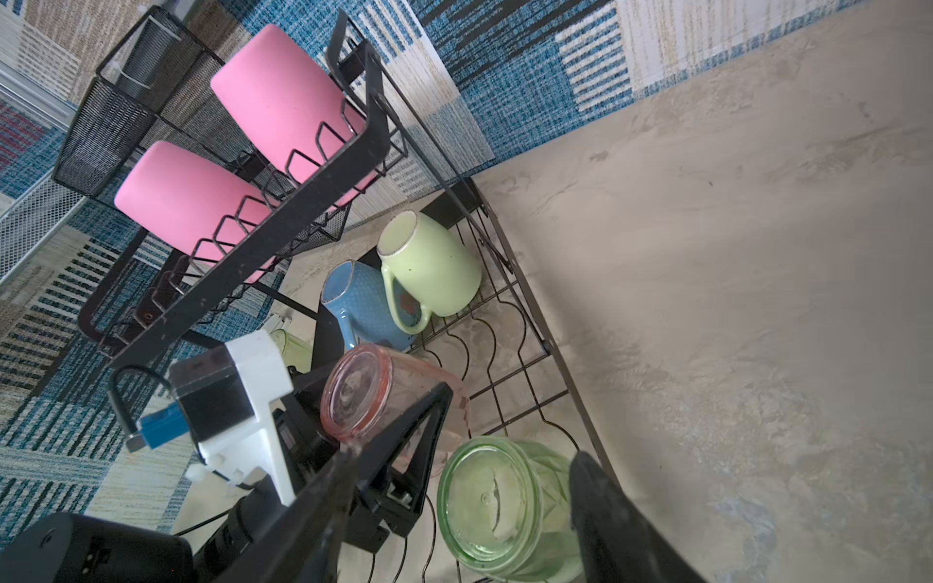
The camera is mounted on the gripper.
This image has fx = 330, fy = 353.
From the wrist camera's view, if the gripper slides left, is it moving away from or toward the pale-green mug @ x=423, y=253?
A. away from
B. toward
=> B. toward
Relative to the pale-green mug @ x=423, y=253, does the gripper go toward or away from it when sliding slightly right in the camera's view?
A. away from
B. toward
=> A. away from
